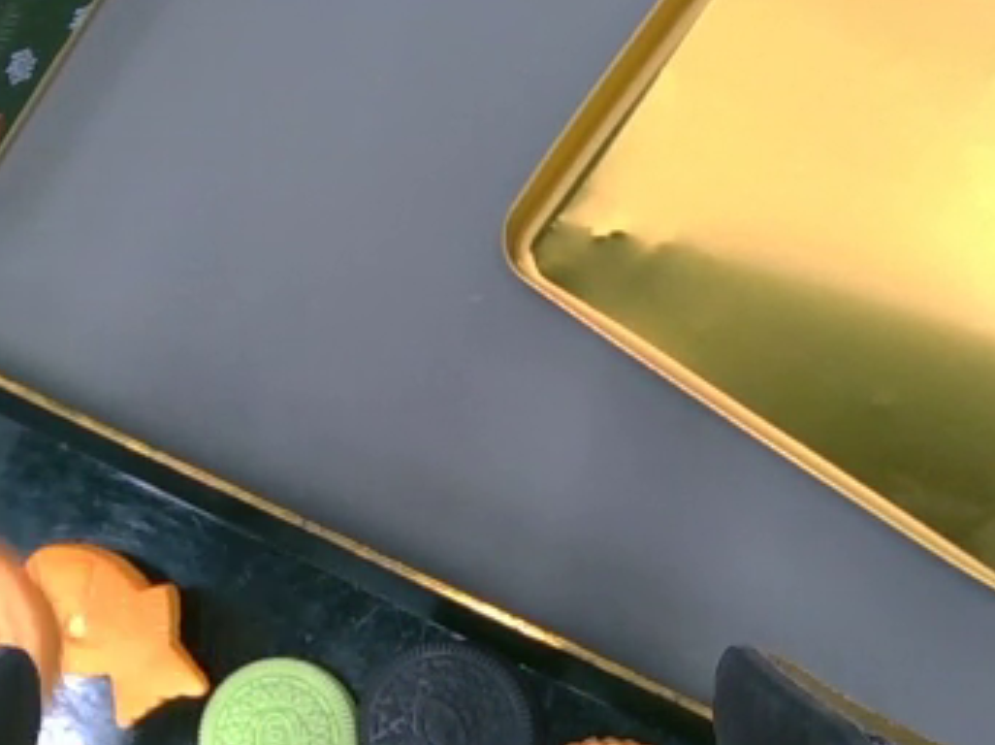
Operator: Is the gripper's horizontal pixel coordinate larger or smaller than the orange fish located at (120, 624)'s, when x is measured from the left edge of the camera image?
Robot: larger
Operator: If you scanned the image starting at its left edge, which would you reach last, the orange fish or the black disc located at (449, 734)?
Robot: the black disc
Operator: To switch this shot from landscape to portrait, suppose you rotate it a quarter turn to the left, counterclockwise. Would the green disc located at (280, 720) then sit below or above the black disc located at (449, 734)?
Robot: below
